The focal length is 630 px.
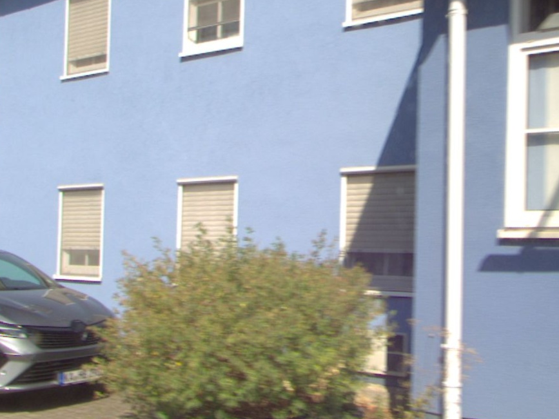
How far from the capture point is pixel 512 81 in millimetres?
4319

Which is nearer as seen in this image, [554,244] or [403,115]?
[554,244]

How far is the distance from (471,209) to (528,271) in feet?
1.88

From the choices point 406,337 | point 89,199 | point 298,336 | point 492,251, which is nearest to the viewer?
point 298,336

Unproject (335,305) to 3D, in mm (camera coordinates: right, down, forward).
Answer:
(387, 633, 4262)

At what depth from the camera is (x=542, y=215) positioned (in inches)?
166

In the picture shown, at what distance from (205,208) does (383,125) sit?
256 cm

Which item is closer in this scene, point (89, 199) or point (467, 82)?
point (467, 82)

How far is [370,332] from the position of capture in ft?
13.9

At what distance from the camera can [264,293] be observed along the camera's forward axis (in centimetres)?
429

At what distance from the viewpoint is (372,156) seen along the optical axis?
259 inches

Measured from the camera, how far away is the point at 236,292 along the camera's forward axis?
4.19 meters

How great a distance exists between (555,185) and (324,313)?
6.03 feet

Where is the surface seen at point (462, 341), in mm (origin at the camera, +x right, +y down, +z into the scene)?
(1246, 864, 4152)

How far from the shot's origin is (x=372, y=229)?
6.57 m

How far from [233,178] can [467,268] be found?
388 centimetres

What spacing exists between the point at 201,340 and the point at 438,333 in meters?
1.63

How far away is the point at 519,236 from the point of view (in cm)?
417

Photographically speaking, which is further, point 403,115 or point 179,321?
point 403,115

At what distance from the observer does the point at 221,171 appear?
25.5 ft

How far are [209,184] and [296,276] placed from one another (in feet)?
12.2

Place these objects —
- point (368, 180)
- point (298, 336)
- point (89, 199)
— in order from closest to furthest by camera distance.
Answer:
1. point (298, 336)
2. point (368, 180)
3. point (89, 199)

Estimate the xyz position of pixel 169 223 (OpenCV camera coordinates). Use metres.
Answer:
(-1.38, 0.18, 8.29)
